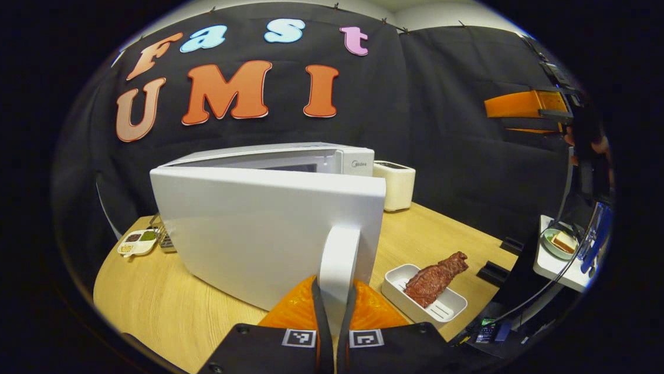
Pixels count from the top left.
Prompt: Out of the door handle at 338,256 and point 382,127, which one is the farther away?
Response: point 382,127

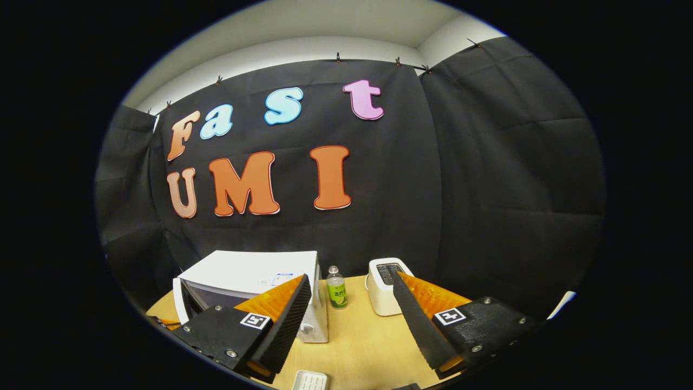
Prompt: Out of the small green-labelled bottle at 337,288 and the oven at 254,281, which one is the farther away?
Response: the small green-labelled bottle

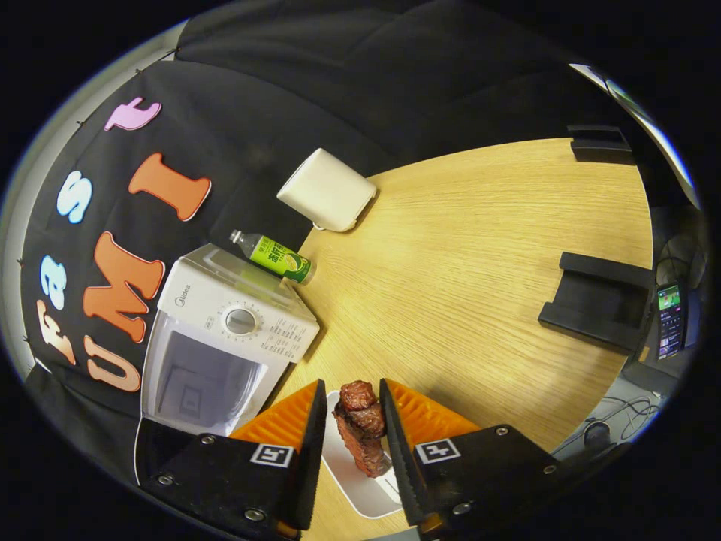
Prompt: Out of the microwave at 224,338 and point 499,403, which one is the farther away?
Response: the microwave at 224,338

